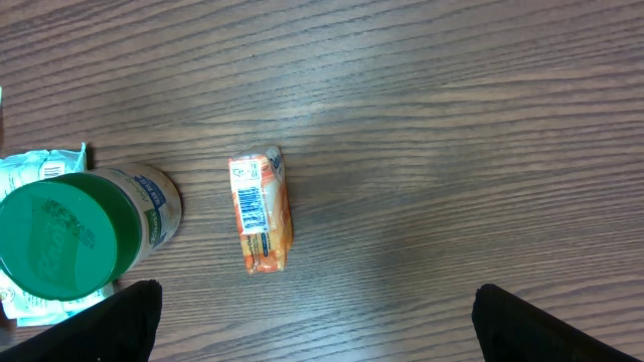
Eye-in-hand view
The lateral offset of the orange box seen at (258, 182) from the gripper fingertips is 3.6 cm to the left.
Moving straight along its axis, the tool tip reaches the level of the orange box after 10.1 cm.
For the fingertips to be even with the jar, the arm must advance 6.9 cm.
